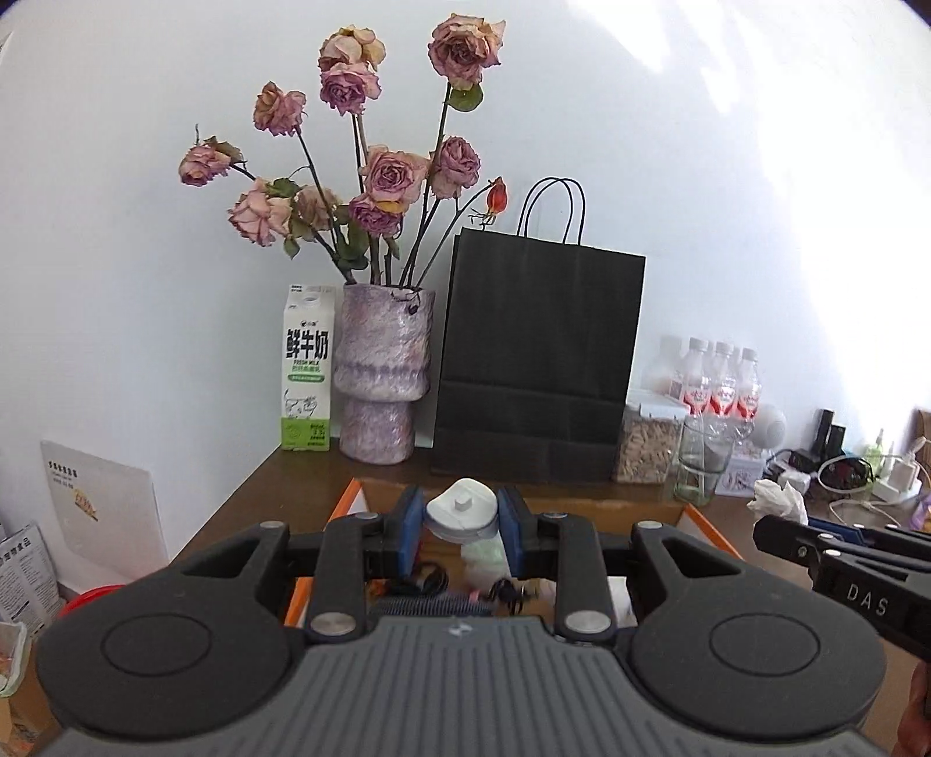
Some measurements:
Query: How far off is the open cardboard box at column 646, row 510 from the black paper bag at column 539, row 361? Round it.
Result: 25 cm
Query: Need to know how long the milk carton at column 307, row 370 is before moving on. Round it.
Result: 23 cm
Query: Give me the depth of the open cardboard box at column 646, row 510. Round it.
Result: 39 cm
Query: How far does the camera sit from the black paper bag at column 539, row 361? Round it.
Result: 56 cm
